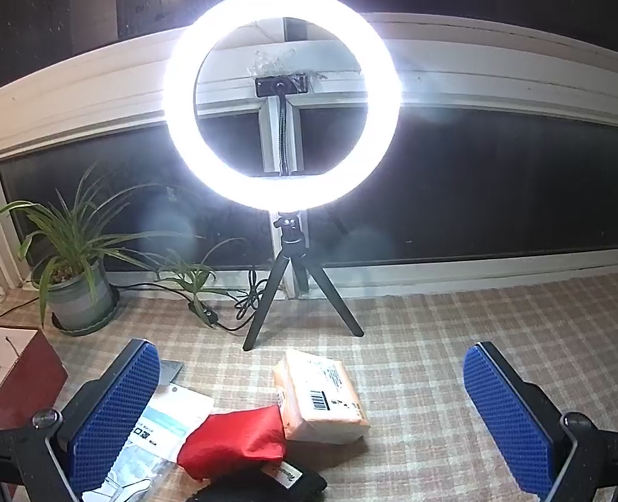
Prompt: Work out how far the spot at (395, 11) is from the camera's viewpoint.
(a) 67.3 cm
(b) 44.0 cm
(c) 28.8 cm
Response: (b)

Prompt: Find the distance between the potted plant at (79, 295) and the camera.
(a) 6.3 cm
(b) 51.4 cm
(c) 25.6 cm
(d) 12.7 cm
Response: (b)

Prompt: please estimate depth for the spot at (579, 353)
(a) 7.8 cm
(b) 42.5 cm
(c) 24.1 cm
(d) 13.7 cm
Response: (b)

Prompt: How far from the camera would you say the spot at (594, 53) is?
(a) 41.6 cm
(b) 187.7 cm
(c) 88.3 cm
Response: (a)

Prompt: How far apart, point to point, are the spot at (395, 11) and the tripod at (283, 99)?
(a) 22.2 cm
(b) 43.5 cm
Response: (a)

